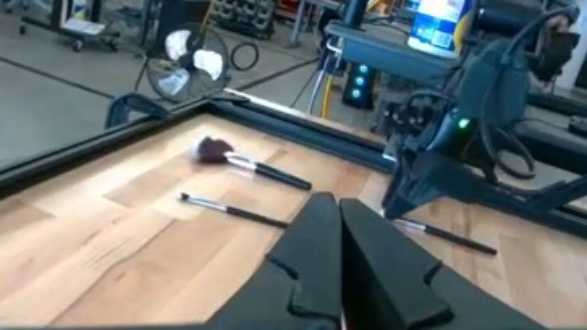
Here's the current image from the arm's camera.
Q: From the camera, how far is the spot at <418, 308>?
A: about 6.4 cm
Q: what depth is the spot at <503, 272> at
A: about 42.8 cm
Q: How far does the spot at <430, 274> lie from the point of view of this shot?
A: about 7.2 cm
